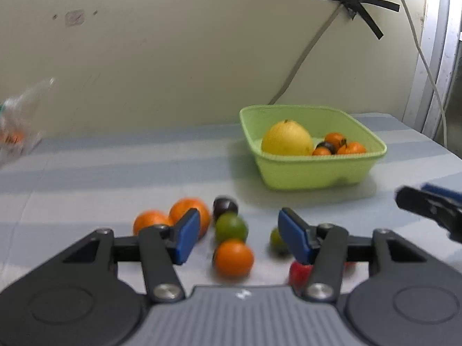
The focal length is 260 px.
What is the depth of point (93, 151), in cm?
36.9
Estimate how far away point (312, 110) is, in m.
0.41
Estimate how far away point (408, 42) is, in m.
0.49
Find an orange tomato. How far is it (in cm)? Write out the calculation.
Position in the image: (234, 257)
Opposite edges: (213, 254), (253, 263)
Apparent size = sqrt((253 - 213)**2 + (263 - 254)**2) = 41 px
Actual size ~ 3.2 cm
Depth = focal length * actual size / apparent size = 260 * 3.2 / 41 = 20.3 cm
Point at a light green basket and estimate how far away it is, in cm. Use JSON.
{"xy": [282, 173], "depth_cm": 27.5}
